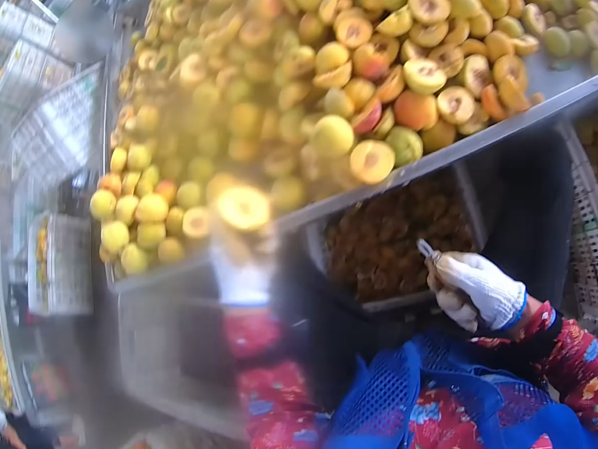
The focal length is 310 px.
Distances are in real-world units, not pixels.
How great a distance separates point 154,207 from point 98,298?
115.0cm

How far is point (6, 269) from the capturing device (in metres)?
1.343

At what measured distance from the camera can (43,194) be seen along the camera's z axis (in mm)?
1465

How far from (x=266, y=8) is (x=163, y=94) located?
13.82 inches

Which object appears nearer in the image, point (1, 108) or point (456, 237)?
point (456, 237)

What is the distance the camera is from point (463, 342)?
0.365 m

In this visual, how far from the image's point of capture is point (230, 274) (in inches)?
14.76

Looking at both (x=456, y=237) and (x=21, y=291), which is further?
(x=21, y=291)

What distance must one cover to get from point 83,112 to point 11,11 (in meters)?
1.653

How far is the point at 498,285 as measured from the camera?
0.304 meters

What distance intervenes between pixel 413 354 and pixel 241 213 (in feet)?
0.907

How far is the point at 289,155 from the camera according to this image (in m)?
0.511

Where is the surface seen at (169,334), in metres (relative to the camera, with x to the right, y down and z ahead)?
(-0.420, 0.375, 0.927)

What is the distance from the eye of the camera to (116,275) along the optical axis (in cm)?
62.6

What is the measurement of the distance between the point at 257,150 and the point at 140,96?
17.59 inches

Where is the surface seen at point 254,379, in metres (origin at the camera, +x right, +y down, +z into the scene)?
(-0.054, 0.205, 0.369)

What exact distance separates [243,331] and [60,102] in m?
0.968

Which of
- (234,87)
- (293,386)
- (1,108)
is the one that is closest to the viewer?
(293,386)

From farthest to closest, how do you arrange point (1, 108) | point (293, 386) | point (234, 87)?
point (1, 108) > point (234, 87) > point (293, 386)

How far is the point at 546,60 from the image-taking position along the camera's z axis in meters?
0.372

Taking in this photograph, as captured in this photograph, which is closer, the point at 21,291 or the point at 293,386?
the point at 293,386

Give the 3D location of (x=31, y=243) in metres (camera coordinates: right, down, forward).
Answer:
(-1.502, 0.149, 1.276)

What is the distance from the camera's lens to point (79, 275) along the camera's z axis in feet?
4.268
